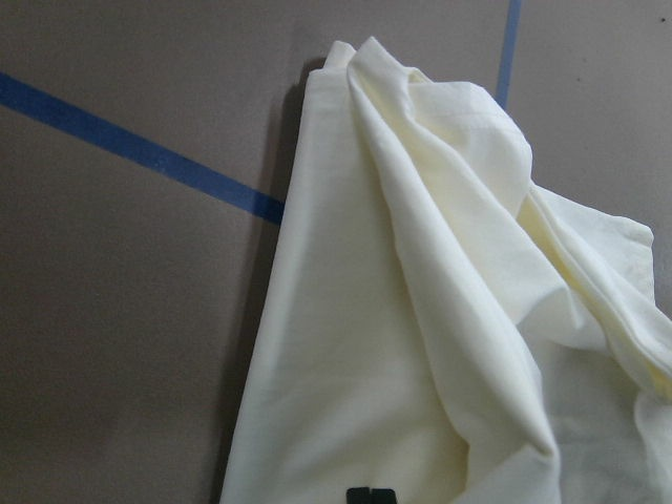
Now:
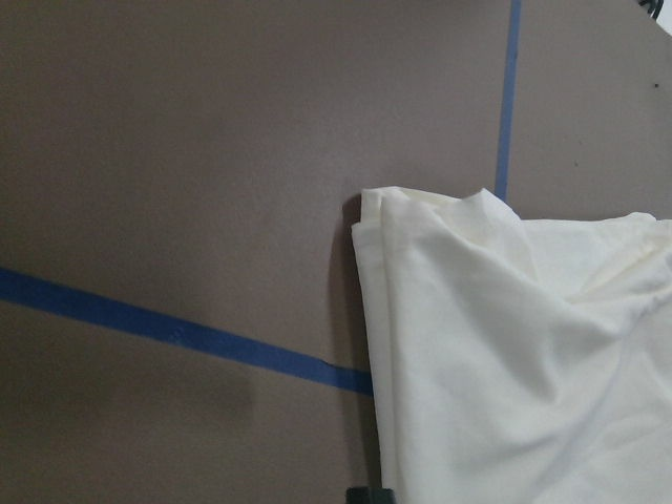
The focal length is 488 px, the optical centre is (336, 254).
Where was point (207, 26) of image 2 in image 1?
out of view
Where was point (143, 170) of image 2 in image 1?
out of view
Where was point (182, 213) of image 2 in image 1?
out of view
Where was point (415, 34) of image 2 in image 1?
out of view
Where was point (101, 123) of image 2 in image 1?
out of view
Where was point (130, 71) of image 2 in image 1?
out of view
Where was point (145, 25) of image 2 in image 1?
out of view
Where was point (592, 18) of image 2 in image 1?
out of view
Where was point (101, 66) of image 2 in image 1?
out of view
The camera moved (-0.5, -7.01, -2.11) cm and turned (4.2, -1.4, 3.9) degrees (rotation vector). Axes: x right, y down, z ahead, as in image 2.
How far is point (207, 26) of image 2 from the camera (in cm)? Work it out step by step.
Same point in image 1: out of view, so can't triangulate
Depth ~ 23.5 cm
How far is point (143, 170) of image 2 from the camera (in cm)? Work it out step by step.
Same point in image 1: out of view, so can't triangulate
Depth ~ 20.5 cm
